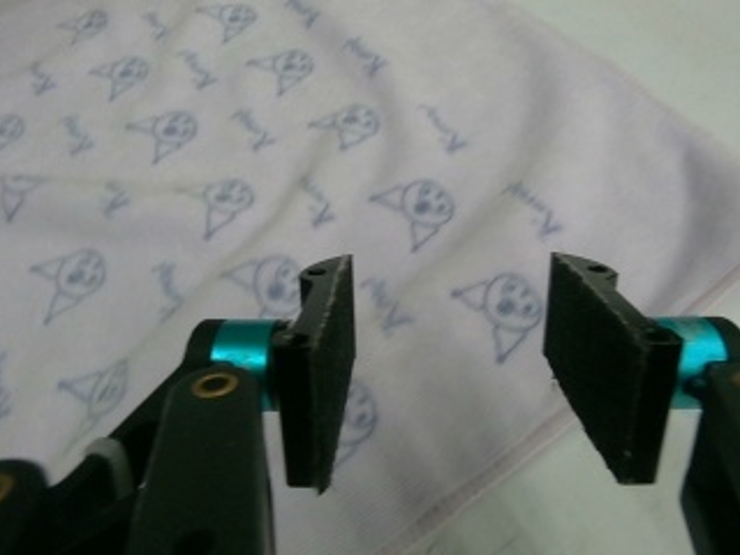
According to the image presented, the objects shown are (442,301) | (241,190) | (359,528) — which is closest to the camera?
(359,528)

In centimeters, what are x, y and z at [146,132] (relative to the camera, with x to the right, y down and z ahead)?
(-9.5, -6.2, 21.9)

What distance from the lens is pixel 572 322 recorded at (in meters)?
0.093

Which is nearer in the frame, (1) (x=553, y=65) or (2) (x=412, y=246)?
(2) (x=412, y=246)

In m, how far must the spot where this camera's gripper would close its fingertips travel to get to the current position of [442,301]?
0.051

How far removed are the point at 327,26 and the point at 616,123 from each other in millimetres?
140

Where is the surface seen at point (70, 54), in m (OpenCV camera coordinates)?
(-0.149, -0.111, 0.257)

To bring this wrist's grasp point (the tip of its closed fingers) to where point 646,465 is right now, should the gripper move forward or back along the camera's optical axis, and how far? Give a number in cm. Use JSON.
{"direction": "back", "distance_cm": 3.8}

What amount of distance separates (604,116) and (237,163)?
0.148 meters

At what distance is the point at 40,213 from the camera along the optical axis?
0.663ft

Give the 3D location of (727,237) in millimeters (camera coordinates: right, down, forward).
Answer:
(121, -14, 162)

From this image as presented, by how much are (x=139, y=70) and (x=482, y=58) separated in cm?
16.0

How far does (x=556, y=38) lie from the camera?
8.68 inches

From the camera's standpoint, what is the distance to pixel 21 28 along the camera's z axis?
275 mm

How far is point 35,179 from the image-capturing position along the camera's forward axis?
212 mm

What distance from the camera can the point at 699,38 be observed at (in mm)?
214

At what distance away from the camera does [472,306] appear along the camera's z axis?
0.524 feet

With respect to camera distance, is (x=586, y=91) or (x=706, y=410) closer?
(x=706, y=410)

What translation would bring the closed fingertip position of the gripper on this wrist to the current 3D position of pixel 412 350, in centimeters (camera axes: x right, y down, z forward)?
(-0.2, 1.4, 4.3)

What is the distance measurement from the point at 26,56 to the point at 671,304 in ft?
1.025

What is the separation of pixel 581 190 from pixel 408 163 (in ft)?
0.214

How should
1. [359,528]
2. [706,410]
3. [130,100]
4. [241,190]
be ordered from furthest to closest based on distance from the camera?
[130,100]
[241,190]
[359,528]
[706,410]

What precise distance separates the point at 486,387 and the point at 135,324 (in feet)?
0.380

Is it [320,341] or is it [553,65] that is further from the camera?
[553,65]

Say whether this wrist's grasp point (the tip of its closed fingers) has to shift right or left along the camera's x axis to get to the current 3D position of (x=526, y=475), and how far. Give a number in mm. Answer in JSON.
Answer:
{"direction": "right", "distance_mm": 27}

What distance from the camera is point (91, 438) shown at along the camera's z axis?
15.2 centimetres

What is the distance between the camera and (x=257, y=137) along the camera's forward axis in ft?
0.686
